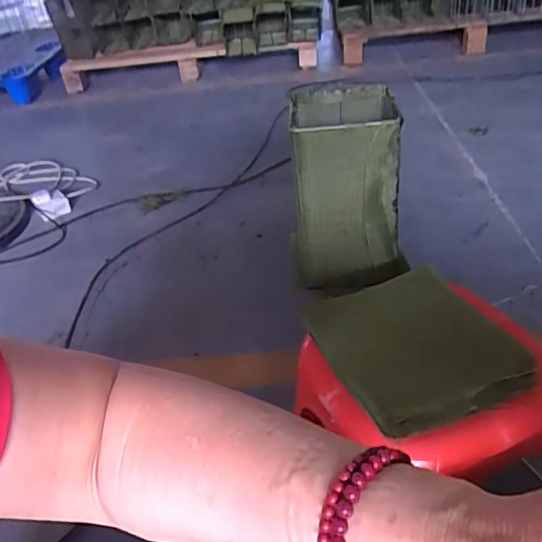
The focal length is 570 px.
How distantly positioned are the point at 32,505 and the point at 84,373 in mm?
69

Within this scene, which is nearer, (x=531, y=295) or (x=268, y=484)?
(x=268, y=484)

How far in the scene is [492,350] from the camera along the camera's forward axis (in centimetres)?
57.5

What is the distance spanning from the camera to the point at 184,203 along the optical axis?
5.334 ft

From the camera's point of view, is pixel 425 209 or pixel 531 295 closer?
pixel 531 295

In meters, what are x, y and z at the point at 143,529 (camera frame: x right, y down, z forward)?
(-0.065, 0.132, 0.290)

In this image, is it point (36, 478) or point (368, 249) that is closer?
point (36, 478)

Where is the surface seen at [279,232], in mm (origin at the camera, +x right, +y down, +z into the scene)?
(21, -97, 1404)

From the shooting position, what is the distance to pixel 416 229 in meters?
1.446

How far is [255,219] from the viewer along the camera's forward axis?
146.0cm

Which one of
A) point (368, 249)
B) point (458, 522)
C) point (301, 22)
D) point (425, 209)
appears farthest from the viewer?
point (301, 22)

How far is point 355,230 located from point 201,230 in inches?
29.79

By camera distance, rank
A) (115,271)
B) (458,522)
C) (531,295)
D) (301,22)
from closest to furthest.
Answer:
1. (458,522)
2. (531,295)
3. (115,271)
4. (301,22)

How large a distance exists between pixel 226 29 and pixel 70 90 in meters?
0.770

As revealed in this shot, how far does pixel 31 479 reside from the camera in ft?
0.897

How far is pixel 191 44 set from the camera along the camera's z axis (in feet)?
8.529

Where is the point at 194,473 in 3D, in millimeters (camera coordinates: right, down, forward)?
(-35, 92, 258)

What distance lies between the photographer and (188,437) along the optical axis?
0.873ft

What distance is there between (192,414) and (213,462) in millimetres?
29

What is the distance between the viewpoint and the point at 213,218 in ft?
4.946

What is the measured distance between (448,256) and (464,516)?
1176 mm

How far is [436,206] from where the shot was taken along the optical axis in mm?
1537

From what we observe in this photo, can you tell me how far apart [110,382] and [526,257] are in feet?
3.885
